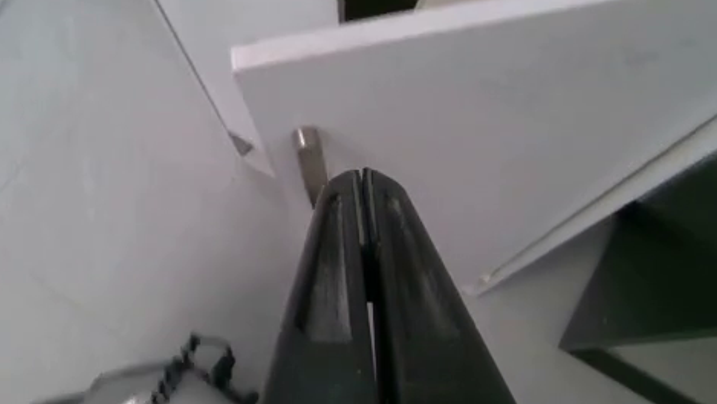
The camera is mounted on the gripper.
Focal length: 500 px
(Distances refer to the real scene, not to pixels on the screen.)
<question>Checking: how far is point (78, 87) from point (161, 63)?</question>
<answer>Point (161, 63) lies at a distance from point (78, 87) of about 21.0 centimeters.</answer>
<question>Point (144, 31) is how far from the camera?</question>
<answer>From the lens, point (144, 31) is about 118.5 centimeters away.</answer>
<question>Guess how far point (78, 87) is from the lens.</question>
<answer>Seen from the camera, point (78, 87) lies at a depth of 115.2 centimeters.</answer>
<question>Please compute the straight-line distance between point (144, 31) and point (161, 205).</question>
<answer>The distance of point (144, 31) from point (161, 205) is about 45.6 centimeters.</answer>
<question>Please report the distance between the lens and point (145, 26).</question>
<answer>From where the picture was taken, point (145, 26) is about 119.0 centimeters away.</answer>
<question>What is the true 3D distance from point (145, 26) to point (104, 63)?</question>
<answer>From point (145, 26) to point (104, 63) it is 13.4 centimeters.</answer>
